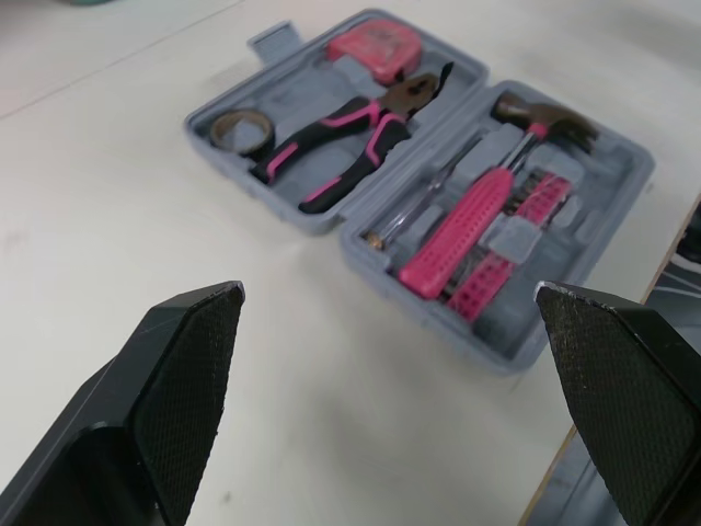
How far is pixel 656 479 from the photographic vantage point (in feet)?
0.209

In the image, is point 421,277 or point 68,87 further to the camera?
point 68,87

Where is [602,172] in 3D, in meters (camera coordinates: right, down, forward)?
(0.170, -0.061, 0.290)

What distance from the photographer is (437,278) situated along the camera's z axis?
225 mm

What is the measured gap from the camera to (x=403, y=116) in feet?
0.958

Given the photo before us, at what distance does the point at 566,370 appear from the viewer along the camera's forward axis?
0.091m

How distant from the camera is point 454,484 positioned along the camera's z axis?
0.626 ft

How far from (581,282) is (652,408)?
0.186 meters

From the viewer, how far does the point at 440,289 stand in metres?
0.228

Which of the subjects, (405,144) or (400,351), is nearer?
(400,351)

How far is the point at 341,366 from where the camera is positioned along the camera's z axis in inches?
8.45

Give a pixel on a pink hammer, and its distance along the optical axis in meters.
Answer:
(493, 207), 0.256 meters

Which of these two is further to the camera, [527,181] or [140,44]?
[140,44]

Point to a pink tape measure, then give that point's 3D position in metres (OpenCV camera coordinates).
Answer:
(374, 38), at (0.017, -0.169, 0.326)

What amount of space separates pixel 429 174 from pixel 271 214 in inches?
3.94

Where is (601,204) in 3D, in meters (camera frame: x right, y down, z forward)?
(0.158, -0.037, 0.272)

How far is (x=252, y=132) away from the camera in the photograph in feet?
0.931

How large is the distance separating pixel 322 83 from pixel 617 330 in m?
0.286

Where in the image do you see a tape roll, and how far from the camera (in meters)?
[242,133], 0.283 meters

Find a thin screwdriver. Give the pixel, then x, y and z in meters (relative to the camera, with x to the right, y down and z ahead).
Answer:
(423, 203), at (0.043, -0.036, 0.260)

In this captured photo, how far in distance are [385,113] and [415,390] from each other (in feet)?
0.605
